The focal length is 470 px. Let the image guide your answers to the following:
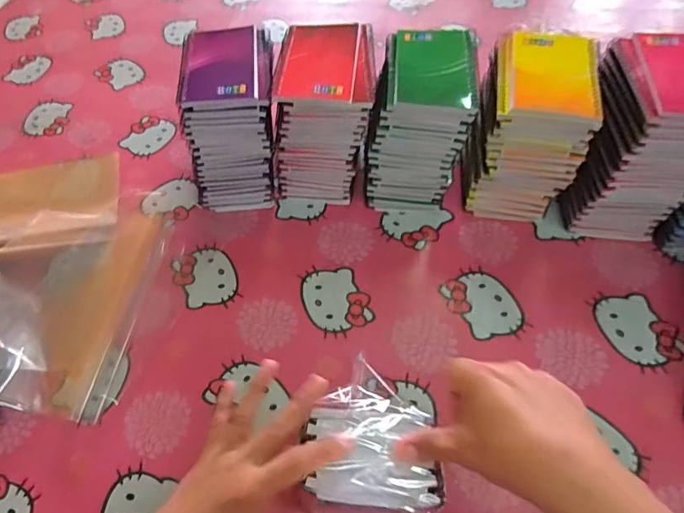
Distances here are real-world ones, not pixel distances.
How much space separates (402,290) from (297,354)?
144 mm

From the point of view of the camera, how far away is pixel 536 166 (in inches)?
21.75

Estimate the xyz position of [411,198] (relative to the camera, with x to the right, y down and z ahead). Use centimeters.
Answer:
(8.4, -7.4, 61.9)

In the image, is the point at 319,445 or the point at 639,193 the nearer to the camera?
the point at 319,445

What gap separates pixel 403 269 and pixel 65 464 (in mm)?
414

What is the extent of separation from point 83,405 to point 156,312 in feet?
0.398

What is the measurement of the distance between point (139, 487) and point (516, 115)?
51.5cm

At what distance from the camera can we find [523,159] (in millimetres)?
543

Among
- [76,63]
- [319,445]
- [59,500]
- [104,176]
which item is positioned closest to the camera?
[319,445]

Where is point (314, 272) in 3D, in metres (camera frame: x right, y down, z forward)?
(-0.036, 0.019, 0.564)

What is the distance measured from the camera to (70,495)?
16.28 inches

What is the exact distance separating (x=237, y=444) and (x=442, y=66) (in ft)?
1.390

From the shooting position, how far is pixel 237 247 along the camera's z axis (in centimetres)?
57.7

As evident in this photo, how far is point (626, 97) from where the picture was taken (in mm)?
523

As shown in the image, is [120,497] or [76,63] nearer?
[120,497]

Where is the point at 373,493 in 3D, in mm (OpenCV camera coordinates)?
(19, 159, 324)

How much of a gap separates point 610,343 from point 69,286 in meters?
0.603

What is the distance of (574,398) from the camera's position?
0.309 metres

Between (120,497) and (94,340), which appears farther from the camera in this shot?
(94,340)

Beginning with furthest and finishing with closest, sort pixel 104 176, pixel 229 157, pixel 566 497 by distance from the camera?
pixel 104 176 > pixel 229 157 > pixel 566 497

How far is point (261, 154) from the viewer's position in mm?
544

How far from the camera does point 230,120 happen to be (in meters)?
0.493

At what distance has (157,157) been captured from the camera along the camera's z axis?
65.0 centimetres
